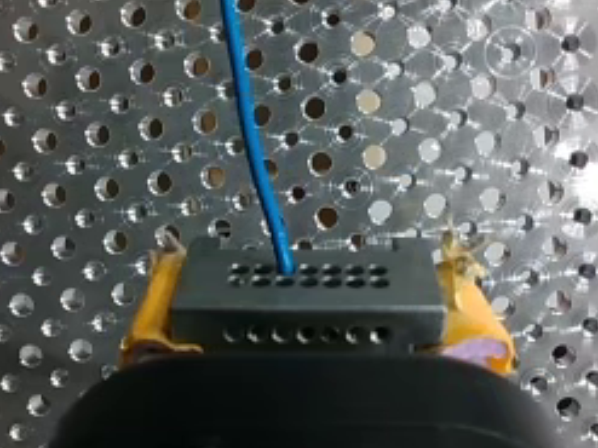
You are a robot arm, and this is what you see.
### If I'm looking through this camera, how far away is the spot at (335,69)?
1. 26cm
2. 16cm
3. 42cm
1

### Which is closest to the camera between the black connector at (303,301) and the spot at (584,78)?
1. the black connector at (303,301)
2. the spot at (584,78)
1

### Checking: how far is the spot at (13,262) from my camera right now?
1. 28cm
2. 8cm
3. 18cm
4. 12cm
1

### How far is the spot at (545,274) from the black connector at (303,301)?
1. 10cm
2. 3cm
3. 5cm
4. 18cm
4

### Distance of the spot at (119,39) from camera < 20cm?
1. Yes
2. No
2

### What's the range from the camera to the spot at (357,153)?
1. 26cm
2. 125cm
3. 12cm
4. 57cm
1

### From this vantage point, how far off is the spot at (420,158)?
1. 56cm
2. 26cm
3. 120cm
2

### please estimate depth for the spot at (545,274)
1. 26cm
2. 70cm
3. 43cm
1

